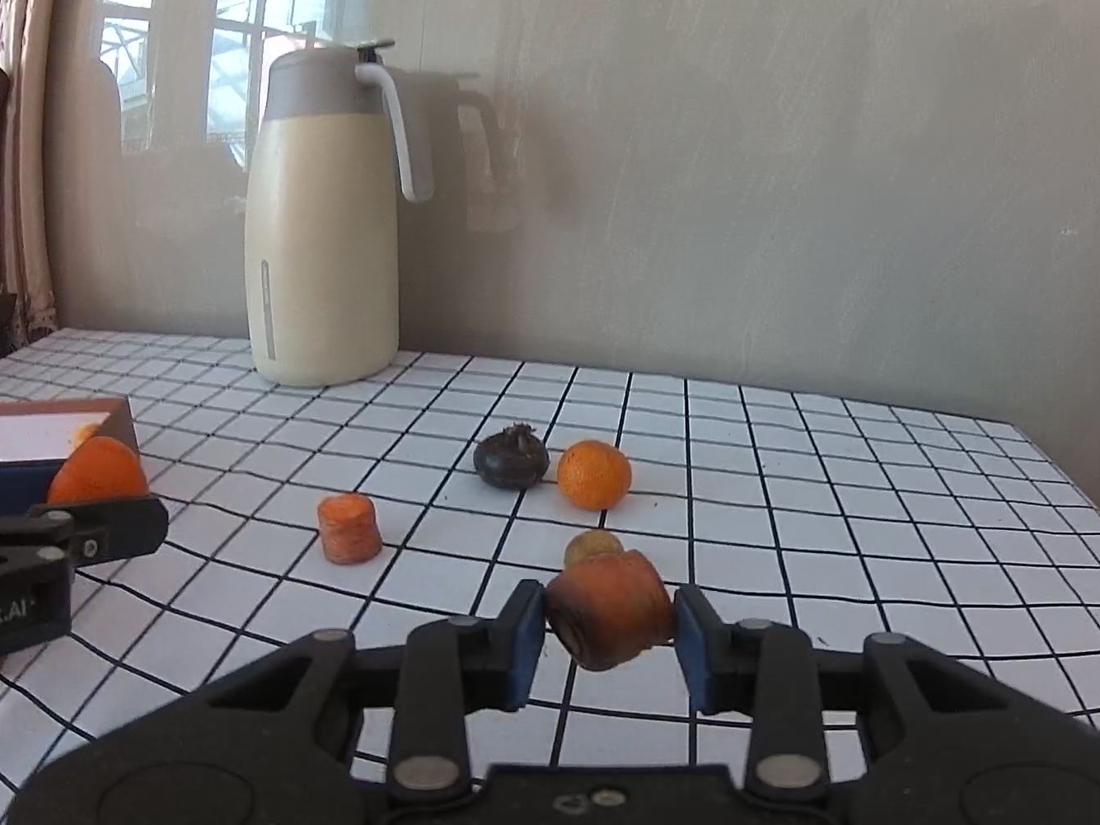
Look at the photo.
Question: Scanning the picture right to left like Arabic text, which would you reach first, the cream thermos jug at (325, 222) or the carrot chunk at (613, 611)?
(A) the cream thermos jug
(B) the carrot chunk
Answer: (B) the carrot chunk

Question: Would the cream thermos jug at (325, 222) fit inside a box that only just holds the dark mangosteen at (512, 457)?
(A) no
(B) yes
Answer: (A) no

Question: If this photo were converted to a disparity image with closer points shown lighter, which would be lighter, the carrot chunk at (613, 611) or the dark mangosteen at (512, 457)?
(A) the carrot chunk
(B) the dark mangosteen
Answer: (A) the carrot chunk

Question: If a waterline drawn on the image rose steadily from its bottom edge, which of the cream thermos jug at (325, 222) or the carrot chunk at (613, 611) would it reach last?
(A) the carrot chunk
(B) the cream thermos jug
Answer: (B) the cream thermos jug

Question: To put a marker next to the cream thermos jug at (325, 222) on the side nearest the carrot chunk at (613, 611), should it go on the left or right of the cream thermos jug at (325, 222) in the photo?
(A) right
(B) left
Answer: (A) right

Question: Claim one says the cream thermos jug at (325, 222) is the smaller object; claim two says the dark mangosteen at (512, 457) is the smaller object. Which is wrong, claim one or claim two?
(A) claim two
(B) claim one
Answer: (B) claim one

